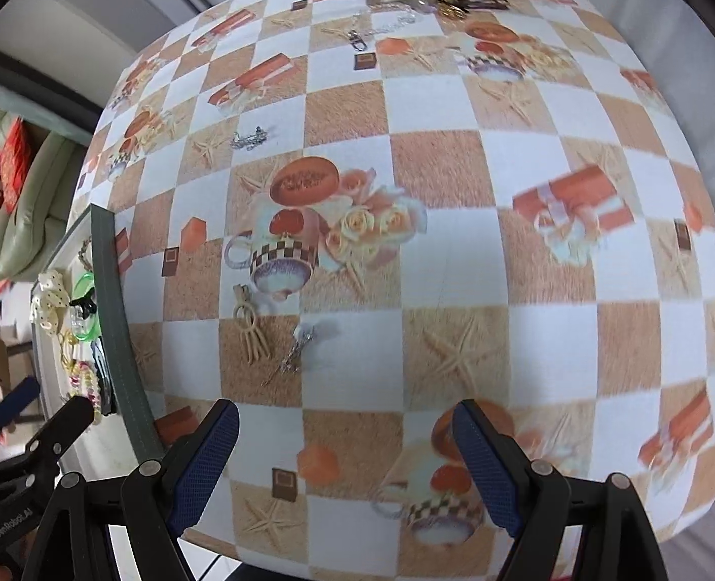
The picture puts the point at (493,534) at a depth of 147 mm.
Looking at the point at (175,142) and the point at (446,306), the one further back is the point at (175,142).
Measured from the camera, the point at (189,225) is 239 mm away.
